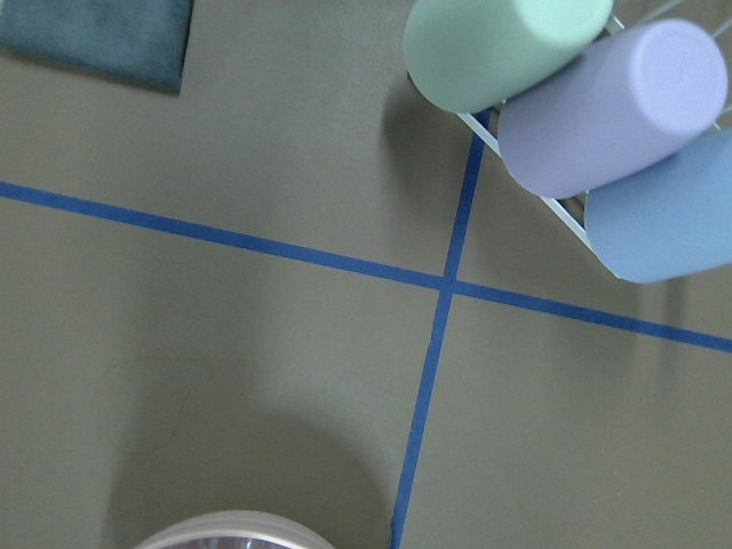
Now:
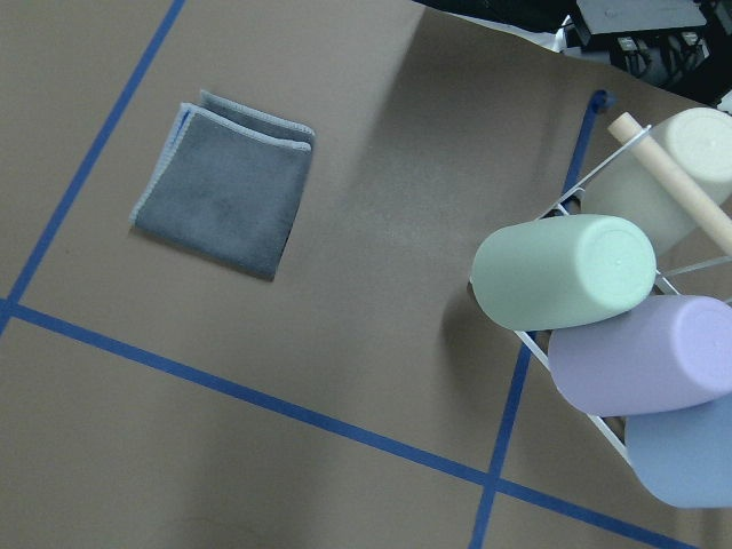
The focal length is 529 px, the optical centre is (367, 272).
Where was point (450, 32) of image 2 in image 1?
out of view
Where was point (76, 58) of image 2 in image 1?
out of view
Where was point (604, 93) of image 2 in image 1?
out of view
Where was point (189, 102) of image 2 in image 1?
out of view
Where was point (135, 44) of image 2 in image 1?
out of view
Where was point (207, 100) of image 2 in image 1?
out of view
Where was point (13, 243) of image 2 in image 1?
out of view
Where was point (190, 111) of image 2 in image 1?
out of view
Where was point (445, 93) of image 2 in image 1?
out of view
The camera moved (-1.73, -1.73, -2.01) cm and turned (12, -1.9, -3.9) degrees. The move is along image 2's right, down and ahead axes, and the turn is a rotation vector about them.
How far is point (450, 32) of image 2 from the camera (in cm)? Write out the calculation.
Same point in image 1: out of view, so can't triangulate
Estimated depth ≈ 50.8 cm
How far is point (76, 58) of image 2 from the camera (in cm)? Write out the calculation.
Same point in image 1: out of view, so can't triangulate
Estimated depth ≈ 47.2 cm
